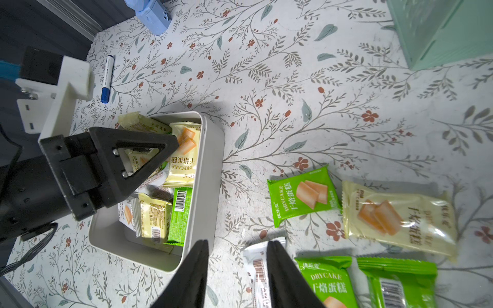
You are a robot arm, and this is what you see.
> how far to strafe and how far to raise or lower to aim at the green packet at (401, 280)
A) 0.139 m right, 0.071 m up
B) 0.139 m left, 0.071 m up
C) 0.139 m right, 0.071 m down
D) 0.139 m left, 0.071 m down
C) 0.139 m right, 0.071 m down
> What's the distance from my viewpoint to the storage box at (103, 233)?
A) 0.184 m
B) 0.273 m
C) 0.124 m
B) 0.273 m
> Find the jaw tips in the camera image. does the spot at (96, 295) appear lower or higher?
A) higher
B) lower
B) lower
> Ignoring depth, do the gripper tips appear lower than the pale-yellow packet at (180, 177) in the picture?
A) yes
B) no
A) yes
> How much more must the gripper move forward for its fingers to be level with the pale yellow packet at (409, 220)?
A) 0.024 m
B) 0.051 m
B) 0.051 m
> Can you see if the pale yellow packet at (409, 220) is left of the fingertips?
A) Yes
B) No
B) No
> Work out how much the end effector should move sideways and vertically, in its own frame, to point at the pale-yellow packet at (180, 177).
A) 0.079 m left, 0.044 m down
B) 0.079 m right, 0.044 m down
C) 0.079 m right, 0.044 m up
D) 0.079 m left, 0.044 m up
A) 0.079 m left, 0.044 m down
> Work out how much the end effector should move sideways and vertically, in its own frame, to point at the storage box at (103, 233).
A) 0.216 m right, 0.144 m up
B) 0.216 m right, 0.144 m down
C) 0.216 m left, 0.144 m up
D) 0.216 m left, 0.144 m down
D) 0.216 m left, 0.144 m down
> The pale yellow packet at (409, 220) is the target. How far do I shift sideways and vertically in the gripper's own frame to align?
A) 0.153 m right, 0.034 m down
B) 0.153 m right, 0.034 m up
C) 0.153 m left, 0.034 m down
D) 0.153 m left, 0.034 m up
A) 0.153 m right, 0.034 m down
